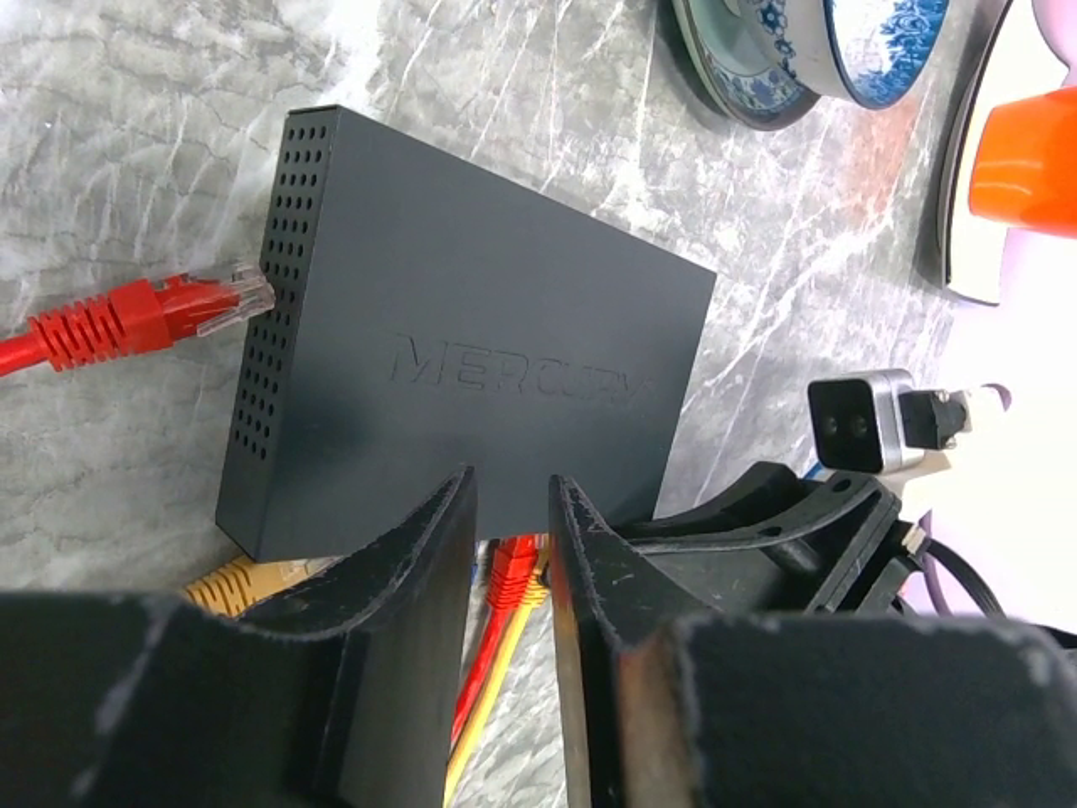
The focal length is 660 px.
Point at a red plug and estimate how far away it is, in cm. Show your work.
Position in the image: (140, 318)
Edges: (126, 284), (140, 352)
Span in pixels = √((140 - 126)² + (352 - 284)²) = 69 px
Actual span ≈ 1.3 cm
Distance from the camera = focal length · actual span / span in pixels = 660 · 1.3 / 69 = 12.4 cm
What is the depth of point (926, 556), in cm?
23.0
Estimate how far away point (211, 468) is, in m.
0.157
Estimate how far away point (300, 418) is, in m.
0.143
